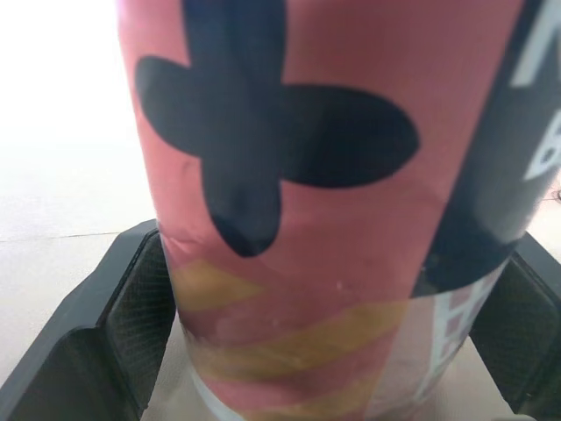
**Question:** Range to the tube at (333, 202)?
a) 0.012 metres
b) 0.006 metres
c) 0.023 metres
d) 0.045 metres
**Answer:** d)

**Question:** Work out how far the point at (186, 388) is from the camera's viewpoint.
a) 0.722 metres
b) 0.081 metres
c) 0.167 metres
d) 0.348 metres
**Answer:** b)

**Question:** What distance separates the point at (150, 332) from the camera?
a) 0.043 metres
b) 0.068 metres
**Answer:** b)

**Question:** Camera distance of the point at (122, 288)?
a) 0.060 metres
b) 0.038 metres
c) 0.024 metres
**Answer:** a)

